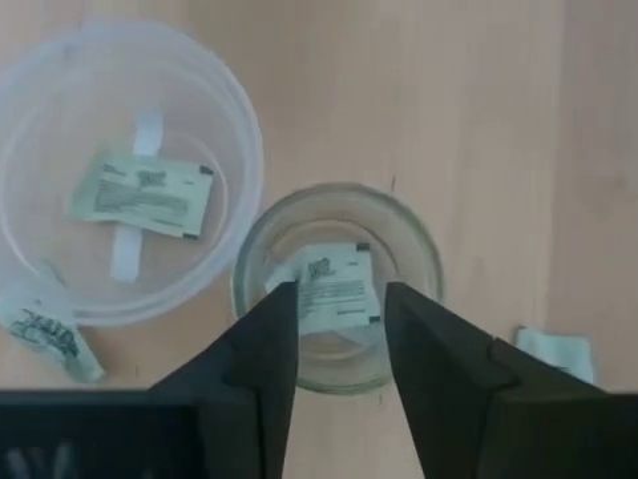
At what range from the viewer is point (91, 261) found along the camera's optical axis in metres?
0.181

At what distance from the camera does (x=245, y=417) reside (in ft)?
0.202

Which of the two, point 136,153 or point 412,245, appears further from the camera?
point 136,153

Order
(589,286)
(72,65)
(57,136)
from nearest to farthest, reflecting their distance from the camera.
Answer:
(72,65)
(57,136)
(589,286)

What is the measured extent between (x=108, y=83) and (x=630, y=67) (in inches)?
9.48

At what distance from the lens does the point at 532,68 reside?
21.3 cm

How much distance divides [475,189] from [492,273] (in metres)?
0.039

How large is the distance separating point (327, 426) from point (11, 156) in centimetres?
16.2

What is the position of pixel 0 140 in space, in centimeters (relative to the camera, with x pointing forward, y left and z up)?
(14.5, 11.3, 3.5)

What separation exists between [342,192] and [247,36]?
109mm

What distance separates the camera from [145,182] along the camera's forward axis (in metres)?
0.181

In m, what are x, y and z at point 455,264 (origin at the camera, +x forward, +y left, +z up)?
(0.196, -0.060, -0.011)

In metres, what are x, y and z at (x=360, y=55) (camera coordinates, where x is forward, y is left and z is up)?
(0.208, -0.020, 0.089)

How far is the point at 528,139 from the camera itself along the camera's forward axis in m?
0.208

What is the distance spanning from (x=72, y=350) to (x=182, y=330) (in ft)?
0.149

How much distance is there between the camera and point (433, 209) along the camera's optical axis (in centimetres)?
19.9

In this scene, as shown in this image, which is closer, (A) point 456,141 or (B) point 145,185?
(B) point 145,185

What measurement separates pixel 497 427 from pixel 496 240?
0.154 metres

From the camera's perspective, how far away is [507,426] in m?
0.055

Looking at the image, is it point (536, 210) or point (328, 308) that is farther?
point (536, 210)

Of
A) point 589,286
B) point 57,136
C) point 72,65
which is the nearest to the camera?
point 72,65

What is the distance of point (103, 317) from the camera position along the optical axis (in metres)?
0.132

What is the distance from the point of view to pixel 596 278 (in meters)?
0.199
